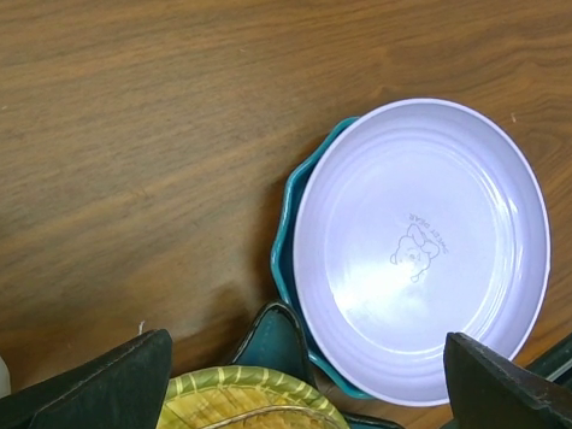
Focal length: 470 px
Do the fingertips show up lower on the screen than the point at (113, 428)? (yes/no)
no
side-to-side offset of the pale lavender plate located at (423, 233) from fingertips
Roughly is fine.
right by 7 cm
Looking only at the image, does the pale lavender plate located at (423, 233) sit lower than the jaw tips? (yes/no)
no
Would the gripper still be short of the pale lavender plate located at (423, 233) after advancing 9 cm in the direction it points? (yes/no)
yes
